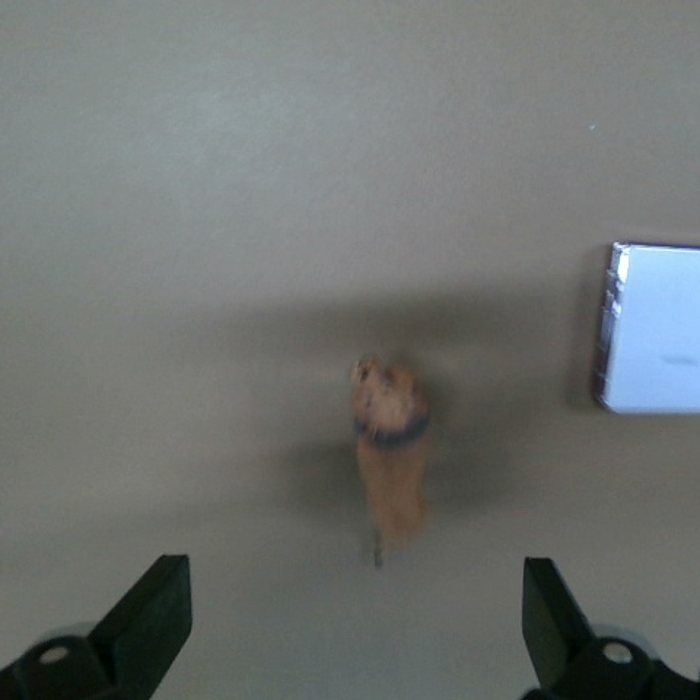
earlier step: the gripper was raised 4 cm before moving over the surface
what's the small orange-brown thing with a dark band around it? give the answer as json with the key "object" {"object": "small animal figurine"}
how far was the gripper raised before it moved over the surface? it was raised 4 cm.
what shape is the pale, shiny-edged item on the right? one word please rectangular
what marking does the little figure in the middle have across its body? it has a dark band running across it.
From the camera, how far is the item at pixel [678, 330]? 27.2 cm
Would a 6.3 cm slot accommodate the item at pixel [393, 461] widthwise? yes
